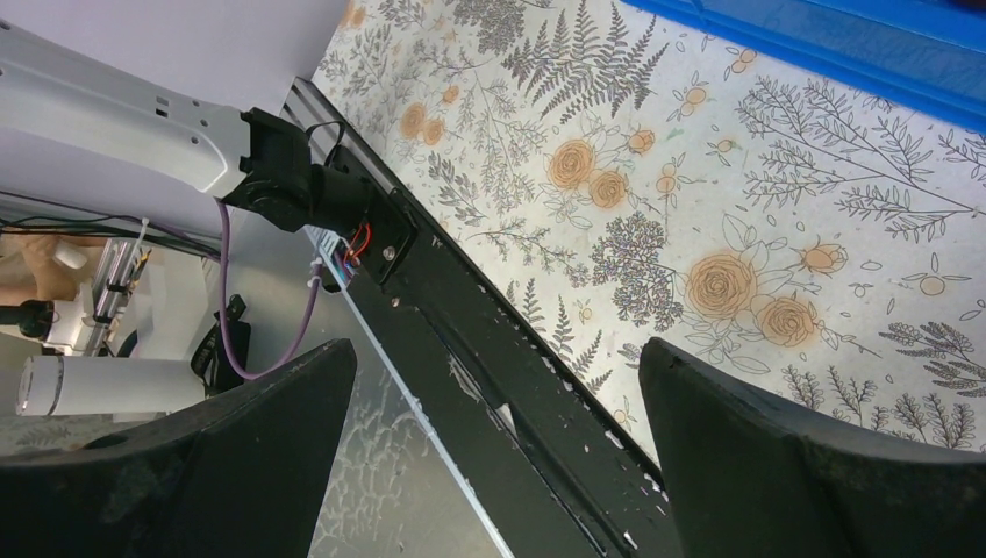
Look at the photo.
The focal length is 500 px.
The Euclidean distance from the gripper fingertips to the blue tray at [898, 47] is 205 mm.
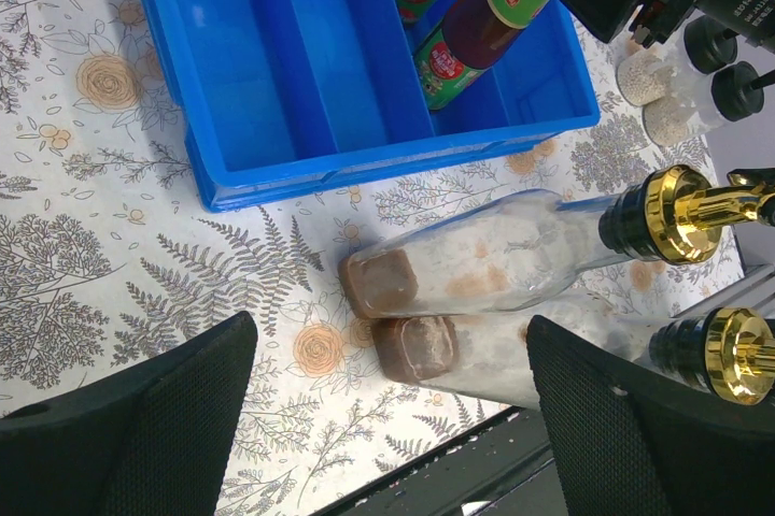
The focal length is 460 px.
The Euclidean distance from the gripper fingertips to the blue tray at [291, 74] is 268 mm.
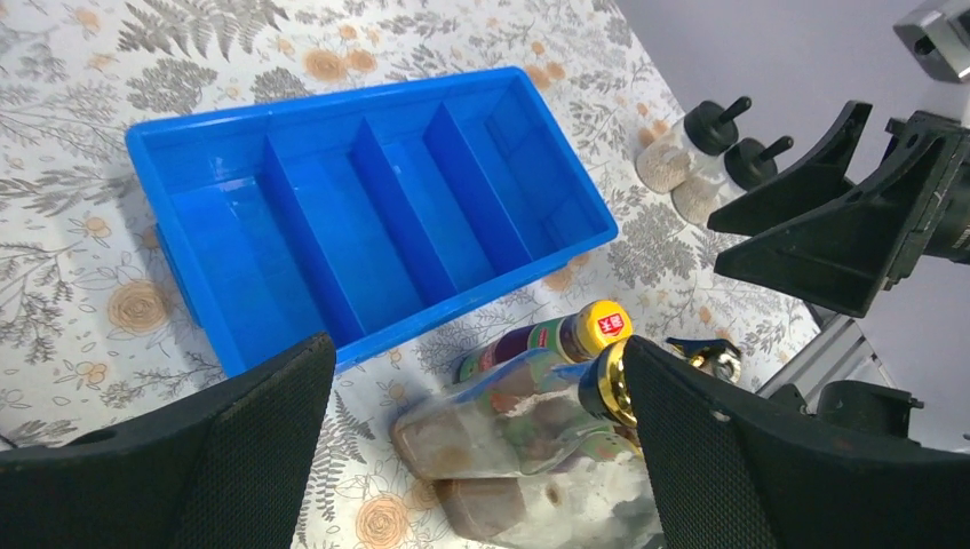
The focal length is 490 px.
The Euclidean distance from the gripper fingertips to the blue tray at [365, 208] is 331 mm.
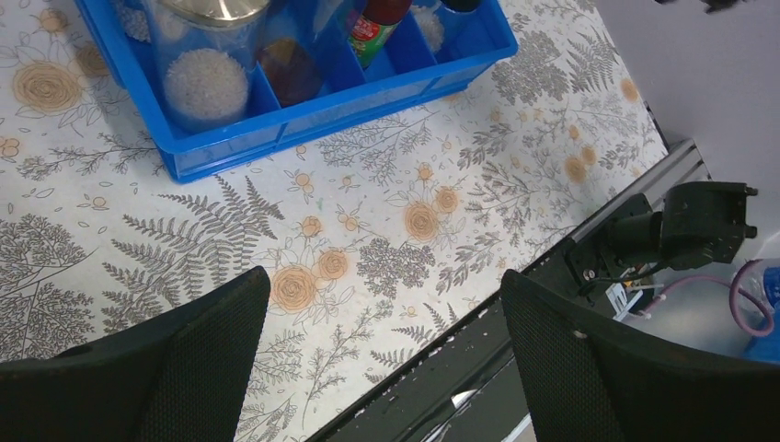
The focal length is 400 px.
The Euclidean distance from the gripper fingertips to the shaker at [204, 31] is 165 mm.
